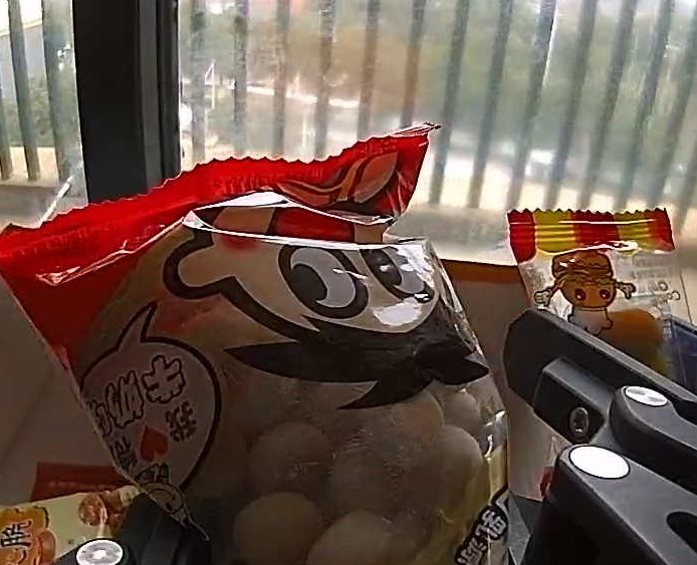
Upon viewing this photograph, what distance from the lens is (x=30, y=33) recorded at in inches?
73.59

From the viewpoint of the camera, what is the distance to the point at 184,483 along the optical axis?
3.43 inches

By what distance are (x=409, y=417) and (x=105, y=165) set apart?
0.548 m

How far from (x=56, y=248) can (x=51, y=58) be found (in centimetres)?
222.9

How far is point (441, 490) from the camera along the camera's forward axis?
0.088 m

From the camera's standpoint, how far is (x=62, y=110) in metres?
2.039

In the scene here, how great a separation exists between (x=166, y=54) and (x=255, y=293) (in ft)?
1.769

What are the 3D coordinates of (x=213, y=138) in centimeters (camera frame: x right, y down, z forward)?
(-14.4, -15.3, 63.7)

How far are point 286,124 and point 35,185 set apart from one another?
190.7 cm

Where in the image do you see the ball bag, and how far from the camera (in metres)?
(324, 387), 0.089 metres

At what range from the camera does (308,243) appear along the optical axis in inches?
4.12

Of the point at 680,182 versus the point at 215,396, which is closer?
the point at 215,396

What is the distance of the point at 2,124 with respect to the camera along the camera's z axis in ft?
6.757

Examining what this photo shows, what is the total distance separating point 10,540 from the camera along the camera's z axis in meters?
0.232

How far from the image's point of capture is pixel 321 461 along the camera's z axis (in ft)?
0.284

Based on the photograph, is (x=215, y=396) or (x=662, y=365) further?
(x=662, y=365)

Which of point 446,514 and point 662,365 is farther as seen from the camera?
point 662,365

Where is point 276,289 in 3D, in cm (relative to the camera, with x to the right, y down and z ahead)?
(-1.1, 0.1, 9.5)
